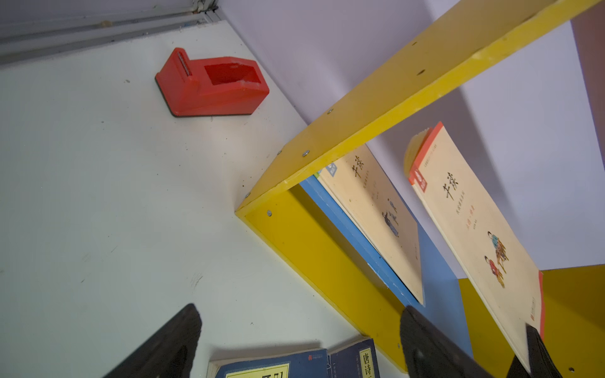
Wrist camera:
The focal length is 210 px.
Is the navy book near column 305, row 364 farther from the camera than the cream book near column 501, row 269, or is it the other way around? the navy book
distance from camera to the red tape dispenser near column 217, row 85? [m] 0.30m
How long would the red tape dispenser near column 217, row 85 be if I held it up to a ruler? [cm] 16cm
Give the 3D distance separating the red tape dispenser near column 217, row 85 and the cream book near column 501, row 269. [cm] 43cm
